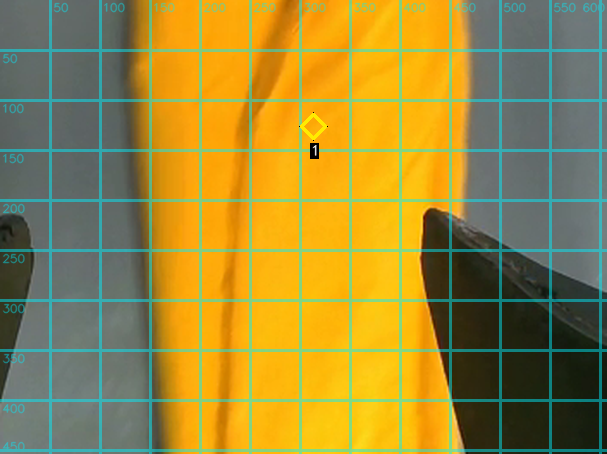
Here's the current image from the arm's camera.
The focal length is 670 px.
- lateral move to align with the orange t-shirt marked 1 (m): right: 0.039
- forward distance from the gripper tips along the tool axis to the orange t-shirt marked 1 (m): 0.112
